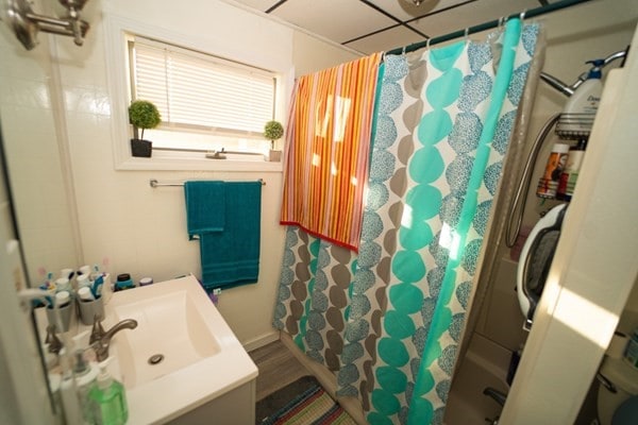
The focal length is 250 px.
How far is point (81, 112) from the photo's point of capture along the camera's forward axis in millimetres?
1081

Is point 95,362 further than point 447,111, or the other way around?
point 447,111

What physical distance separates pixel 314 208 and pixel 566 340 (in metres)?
1.20

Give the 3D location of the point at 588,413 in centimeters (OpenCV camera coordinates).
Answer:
(102, 76, 95)

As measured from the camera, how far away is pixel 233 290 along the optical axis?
1.75 meters

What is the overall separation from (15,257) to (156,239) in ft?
3.59

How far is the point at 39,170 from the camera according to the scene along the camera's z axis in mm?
781

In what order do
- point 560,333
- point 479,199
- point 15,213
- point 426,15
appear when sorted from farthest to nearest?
1. point 426,15
2. point 479,199
3. point 560,333
4. point 15,213

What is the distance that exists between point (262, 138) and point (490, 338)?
6.75 ft

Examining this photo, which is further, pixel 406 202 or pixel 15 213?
pixel 406 202

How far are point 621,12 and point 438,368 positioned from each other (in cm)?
183

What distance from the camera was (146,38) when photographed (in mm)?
1232

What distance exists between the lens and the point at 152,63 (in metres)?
1.29

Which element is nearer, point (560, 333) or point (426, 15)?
point (560, 333)

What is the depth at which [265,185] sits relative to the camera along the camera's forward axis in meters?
1.70

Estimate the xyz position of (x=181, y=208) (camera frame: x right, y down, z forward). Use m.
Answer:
(-0.79, -0.02, 1.43)

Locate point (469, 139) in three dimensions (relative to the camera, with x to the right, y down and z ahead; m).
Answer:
(0.54, -0.26, 0.90)

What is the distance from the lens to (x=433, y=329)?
1005 millimetres

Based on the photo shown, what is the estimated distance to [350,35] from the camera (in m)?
1.64

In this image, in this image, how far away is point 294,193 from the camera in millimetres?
1740

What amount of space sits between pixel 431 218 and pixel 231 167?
115cm

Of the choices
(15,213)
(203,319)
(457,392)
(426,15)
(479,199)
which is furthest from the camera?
(457,392)

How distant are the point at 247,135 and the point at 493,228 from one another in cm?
150
